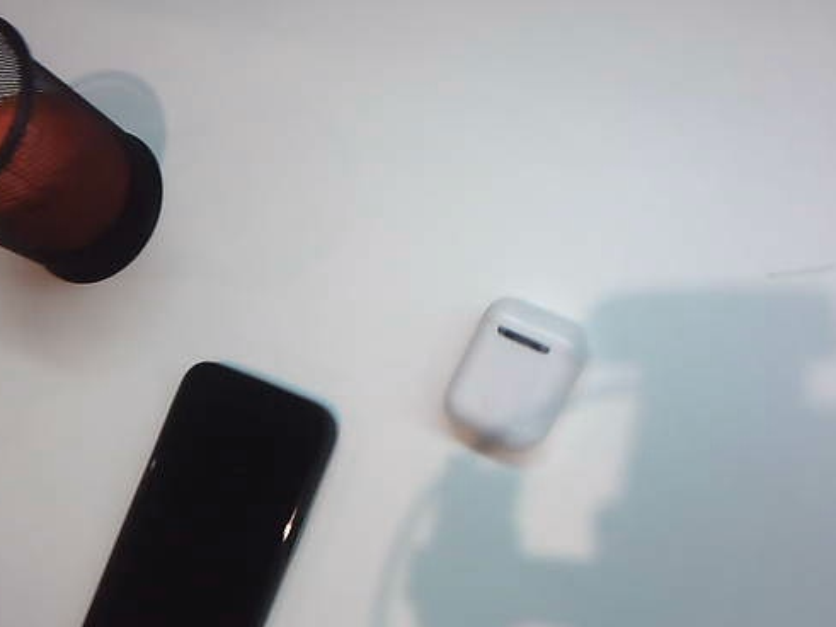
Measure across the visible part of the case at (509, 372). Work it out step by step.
Real size ≈ 4.3 cm
Opposite edges: (466, 350), (564, 401)
Size in pixels = sqrt((564 - 466)^2 + (401 - 350)^2) = 110 px
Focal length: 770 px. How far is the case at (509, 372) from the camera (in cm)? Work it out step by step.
Depth = focal length * real size / size in pixels = 770 * 4.3 / 110 = 30.1 cm
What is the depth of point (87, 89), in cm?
43.1
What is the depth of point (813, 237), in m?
0.290
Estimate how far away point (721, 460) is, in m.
0.288
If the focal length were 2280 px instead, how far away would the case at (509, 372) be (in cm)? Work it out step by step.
Depth = focal length * real size / size in pixels = 2280 * 4.3 / 110 = 89.1 cm
